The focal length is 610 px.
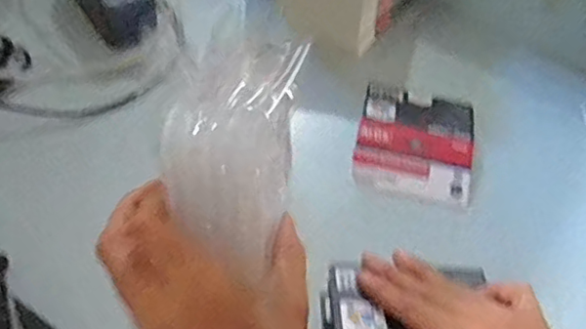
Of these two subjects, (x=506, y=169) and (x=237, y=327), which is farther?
(x=506, y=169)

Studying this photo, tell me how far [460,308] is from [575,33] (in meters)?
0.39

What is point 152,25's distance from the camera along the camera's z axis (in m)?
0.59

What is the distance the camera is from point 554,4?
604 millimetres

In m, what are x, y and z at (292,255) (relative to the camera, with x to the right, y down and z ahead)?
(0.000, 0.045, 0.302)

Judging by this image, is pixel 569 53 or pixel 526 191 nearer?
pixel 526 191

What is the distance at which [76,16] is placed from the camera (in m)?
0.61

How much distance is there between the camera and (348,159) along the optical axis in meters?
0.52

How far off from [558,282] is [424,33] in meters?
0.29

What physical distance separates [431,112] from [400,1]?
136mm

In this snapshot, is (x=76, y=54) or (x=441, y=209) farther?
(x=76, y=54)

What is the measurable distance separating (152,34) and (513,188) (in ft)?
1.21

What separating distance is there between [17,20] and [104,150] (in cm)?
20.9

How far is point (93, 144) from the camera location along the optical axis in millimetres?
506

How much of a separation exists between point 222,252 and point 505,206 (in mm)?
321

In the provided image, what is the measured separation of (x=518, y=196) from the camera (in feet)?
1.73

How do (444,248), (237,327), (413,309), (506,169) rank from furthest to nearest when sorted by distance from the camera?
(506,169), (444,248), (413,309), (237,327)

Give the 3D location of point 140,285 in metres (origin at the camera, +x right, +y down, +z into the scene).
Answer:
(-0.069, 0.054, 0.273)

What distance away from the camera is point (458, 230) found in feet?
1.63

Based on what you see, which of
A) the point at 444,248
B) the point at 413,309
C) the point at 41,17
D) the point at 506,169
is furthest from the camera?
the point at 41,17

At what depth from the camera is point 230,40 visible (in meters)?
0.61

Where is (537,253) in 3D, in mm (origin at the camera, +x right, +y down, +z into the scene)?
(198, 72, 495)

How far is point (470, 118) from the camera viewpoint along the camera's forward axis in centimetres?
56.7
